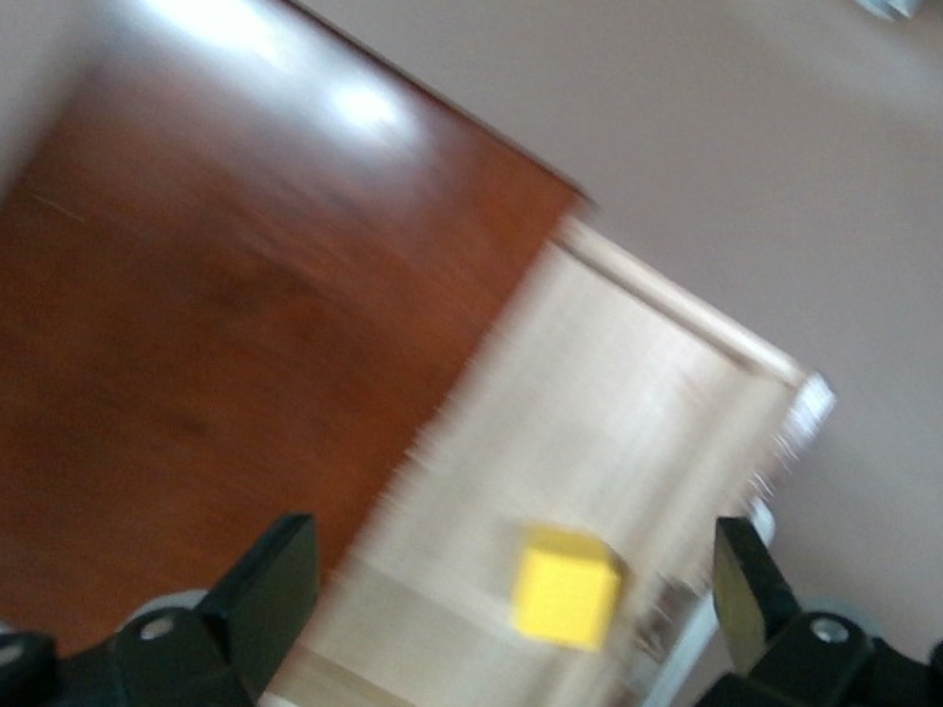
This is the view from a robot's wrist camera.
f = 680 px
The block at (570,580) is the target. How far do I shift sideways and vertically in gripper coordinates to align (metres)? 0.018 m right, 0.133 m down
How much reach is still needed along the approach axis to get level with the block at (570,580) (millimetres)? about 238 mm
